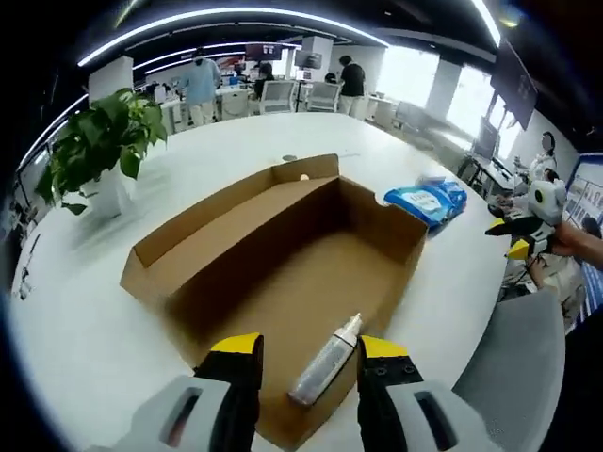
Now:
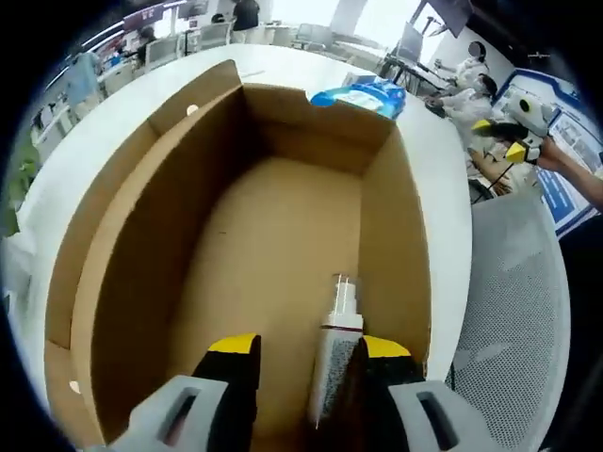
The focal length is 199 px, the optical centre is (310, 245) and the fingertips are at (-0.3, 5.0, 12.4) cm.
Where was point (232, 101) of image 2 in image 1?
[329, 186]
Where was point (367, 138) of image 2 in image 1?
[408, 236]
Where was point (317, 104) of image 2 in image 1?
[384, 202]
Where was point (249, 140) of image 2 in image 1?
[335, 214]
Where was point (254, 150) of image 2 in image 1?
[335, 222]
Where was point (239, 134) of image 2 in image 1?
[329, 208]
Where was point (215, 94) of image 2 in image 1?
[321, 174]
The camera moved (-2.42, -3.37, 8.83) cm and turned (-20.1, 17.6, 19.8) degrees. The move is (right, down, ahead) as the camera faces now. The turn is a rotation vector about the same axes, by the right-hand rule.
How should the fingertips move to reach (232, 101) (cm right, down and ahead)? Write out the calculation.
Match in image 1: (329, 186)
Lens distortion: too large to triangulate
Depth ≈ 13.3 cm
Right of the camera ≈ -7.0 cm
Down from the camera ≈ -12.9 cm
Offset = (right, down, depth) − fingertips = (-7.0, -12.9, 13.3) − (-0.3, 5.0, 12.4) = (-6.7, -17.9, 0.9) cm
Would closing now pinch that exact spot? no
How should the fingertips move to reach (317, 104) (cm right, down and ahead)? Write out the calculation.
Match in image 1: (384, 202)
Lens distortion: too large to triangulate
Depth ≈ 14.7 cm
Right of the camera ≈ 0.6 cm
Down from the camera ≈ -12.7 cm
Offset = (right, down, depth) − fingertips = (0.6, -12.7, 14.7) − (-0.3, 5.0, 12.4) = (0.9, -17.7, 2.3) cm
Would closing now pinch that exact spot? no
